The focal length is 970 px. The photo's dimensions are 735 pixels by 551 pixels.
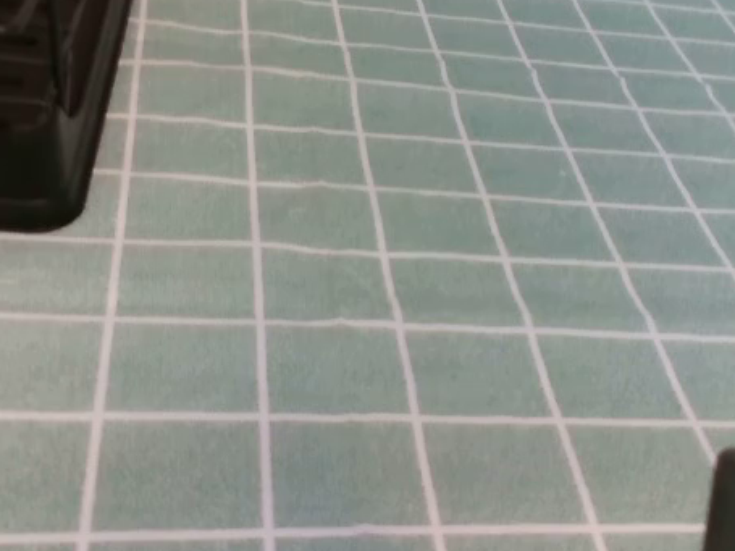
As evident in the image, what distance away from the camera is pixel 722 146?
505 millimetres

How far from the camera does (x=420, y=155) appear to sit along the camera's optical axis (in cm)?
44.8

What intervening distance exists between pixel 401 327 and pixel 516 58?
223 millimetres

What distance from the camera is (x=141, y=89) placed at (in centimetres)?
44.1

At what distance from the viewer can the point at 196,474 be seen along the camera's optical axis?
30.7 cm

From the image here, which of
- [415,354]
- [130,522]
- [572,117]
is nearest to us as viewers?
[130,522]

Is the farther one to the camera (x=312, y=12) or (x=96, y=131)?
(x=312, y=12)

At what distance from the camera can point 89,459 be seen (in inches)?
11.92

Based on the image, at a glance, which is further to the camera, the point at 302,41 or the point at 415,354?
the point at 302,41

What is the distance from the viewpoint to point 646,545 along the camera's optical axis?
0.32 metres

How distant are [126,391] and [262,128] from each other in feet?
0.53

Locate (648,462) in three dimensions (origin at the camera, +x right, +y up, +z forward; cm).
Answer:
(9.9, -6.6, 34.6)

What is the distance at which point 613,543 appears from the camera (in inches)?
12.57

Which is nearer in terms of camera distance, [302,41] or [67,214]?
[67,214]

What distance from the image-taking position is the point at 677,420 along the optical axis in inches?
14.26

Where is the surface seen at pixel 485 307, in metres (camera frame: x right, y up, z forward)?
(0.046, -0.013, 0.384)

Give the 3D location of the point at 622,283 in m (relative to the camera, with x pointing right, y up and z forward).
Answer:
(0.108, -0.003, 0.410)

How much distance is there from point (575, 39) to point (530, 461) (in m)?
0.31

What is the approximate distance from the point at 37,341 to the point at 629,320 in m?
0.23

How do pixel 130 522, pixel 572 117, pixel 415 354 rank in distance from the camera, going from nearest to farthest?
pixel 130 522
pixel 415 354
pixel 572 117

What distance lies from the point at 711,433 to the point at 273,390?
0.532ft

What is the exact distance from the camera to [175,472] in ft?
1.00

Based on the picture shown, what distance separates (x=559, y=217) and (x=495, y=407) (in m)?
0.12
